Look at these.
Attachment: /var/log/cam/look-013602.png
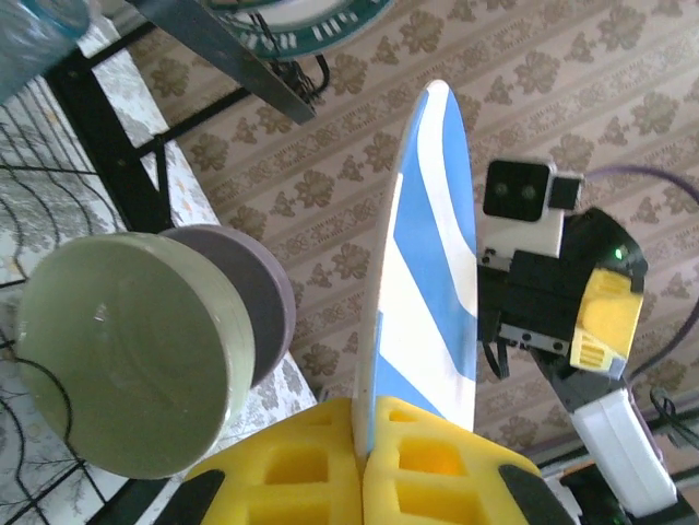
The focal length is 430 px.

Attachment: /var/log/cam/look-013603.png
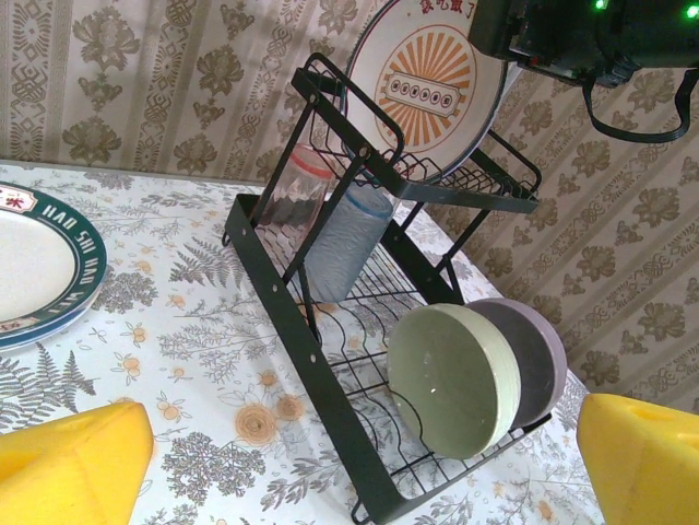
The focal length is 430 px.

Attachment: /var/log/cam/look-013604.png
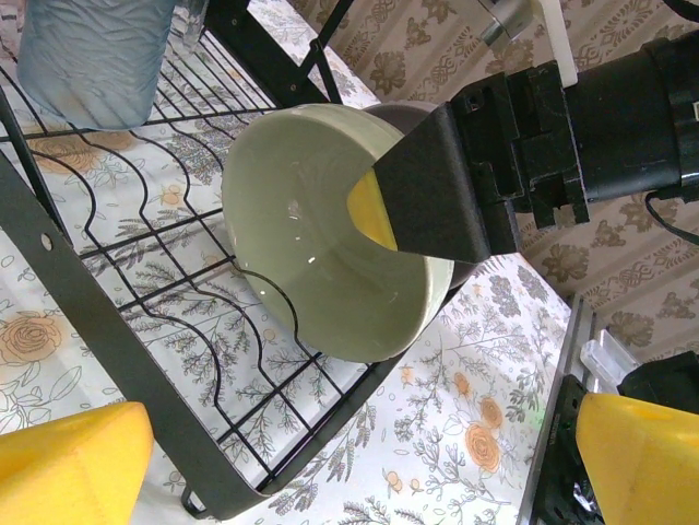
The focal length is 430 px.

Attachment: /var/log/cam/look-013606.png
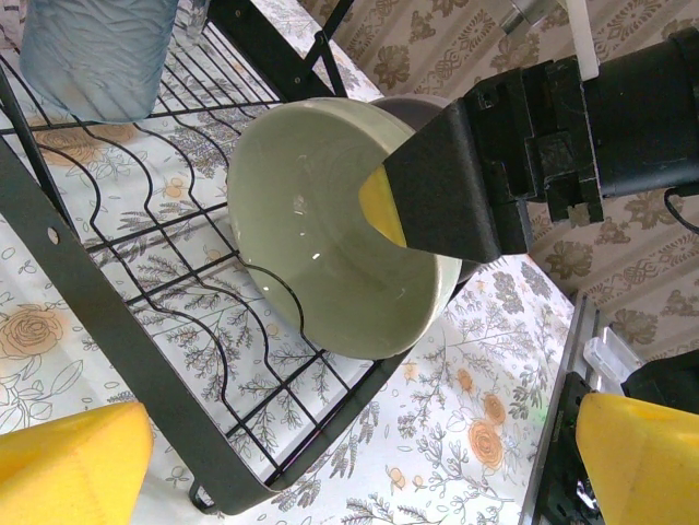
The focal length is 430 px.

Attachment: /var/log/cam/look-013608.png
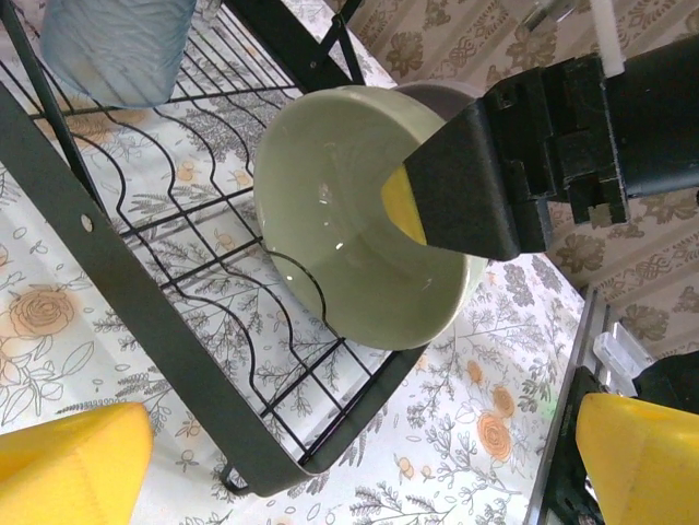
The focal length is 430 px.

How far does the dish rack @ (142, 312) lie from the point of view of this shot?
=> approximately 18.9 cm
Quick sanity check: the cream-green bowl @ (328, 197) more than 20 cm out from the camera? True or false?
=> true
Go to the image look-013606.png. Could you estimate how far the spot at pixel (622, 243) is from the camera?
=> approximately 61.8 cm
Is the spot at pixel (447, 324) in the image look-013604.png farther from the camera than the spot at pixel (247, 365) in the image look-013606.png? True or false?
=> true
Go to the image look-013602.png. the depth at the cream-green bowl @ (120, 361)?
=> approximately 29.8 cm
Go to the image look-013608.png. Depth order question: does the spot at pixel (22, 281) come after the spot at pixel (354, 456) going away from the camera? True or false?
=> false
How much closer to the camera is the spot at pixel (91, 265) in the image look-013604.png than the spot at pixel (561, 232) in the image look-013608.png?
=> 39.8 cm
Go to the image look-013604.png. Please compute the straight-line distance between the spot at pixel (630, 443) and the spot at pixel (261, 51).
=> approximately 45.0 cm
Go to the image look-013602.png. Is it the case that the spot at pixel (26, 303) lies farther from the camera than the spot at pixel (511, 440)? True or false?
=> false
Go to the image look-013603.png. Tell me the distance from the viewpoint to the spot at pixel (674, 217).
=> approximately 69.4 cm
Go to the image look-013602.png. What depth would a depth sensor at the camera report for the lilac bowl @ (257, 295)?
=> approximately 34.5 cm
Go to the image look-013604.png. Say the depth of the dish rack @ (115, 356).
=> approximately 19.3 cm
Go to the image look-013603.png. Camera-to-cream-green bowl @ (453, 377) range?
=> approximately 46.8 cm
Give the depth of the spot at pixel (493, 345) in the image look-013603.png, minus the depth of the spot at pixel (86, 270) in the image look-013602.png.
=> 12.4 cm
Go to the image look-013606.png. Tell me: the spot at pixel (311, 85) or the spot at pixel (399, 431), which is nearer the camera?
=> the spot at pixel (399, 431)
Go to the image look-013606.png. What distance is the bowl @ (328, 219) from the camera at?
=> approximately 28.4 cm
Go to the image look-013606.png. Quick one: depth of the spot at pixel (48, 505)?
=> approximately 6.6 cm
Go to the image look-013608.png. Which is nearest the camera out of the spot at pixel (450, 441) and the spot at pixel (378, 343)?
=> the spot at pixel (378, 343)
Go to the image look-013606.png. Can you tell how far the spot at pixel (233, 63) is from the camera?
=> approximately 46.7 cm
